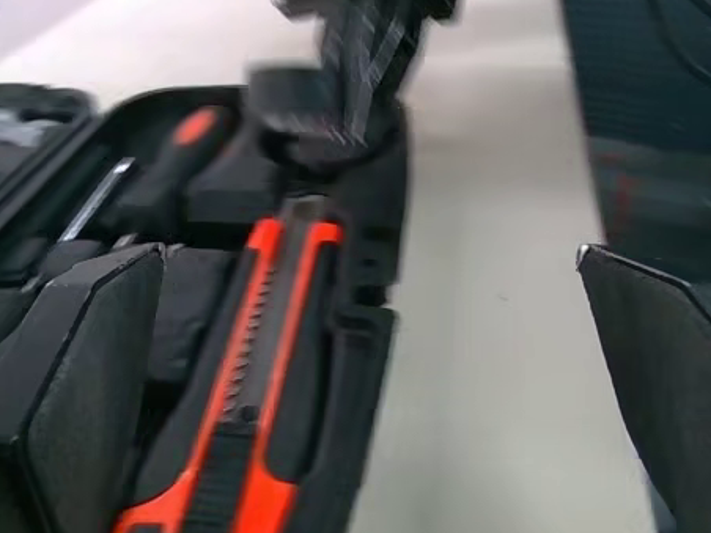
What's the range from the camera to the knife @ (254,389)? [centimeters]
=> 16.1 centimeters
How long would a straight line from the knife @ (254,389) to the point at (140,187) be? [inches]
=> 4.3 inches
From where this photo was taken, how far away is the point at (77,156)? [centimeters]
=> 24.4 centimeters
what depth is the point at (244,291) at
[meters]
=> 0.189 meters
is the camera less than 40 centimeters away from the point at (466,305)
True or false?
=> true
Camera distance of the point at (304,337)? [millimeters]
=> 173 millimeters
